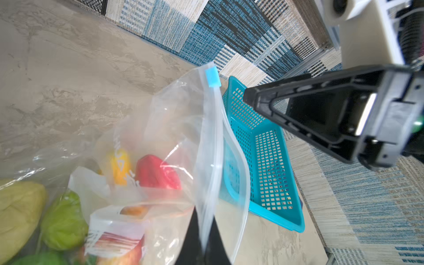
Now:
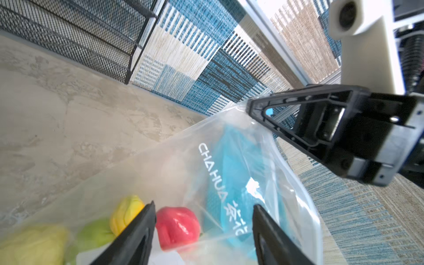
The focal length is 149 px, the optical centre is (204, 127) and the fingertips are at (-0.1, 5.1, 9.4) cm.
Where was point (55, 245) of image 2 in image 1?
[35, 197]
